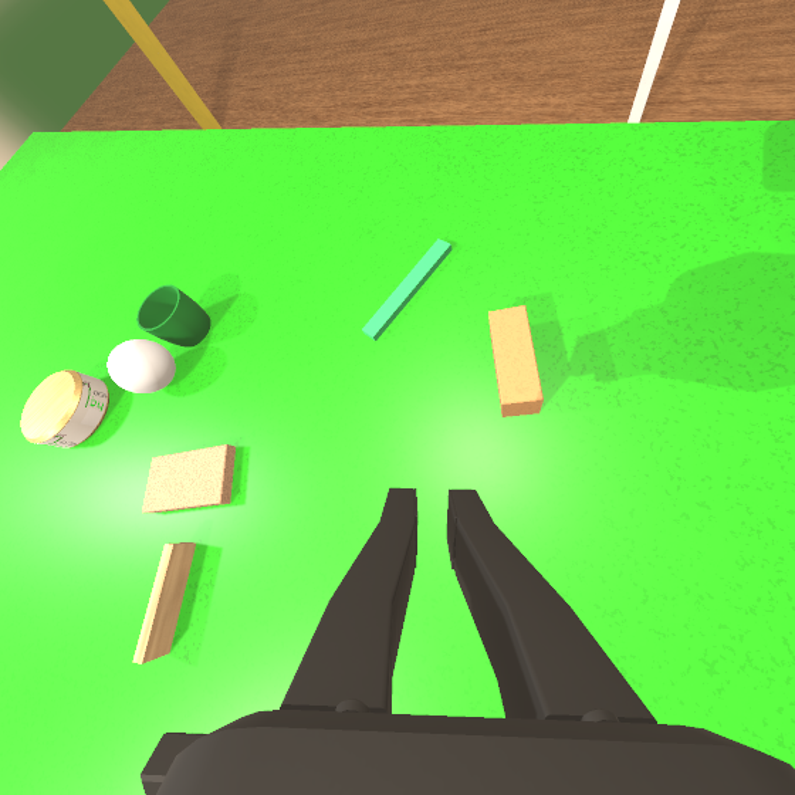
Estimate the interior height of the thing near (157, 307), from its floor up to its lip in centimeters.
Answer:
4.3
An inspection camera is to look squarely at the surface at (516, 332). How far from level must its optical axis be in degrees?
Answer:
90
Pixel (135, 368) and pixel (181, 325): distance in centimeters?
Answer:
5.9
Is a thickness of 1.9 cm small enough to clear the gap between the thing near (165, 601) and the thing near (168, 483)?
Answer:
Yes.
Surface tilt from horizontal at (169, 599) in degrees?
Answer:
90
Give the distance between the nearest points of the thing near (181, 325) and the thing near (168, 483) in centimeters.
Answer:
12.3
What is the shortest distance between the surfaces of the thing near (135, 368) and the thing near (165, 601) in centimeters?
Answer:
15.6
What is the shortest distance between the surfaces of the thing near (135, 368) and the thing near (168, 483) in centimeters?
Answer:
6.9
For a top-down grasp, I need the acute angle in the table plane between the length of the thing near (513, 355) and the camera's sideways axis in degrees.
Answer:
89
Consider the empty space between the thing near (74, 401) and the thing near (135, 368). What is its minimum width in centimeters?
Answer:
5.3
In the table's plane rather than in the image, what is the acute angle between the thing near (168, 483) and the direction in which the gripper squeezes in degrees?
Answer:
6
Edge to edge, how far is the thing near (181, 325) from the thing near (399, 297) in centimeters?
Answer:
19.1
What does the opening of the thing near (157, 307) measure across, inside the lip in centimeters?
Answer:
5.1
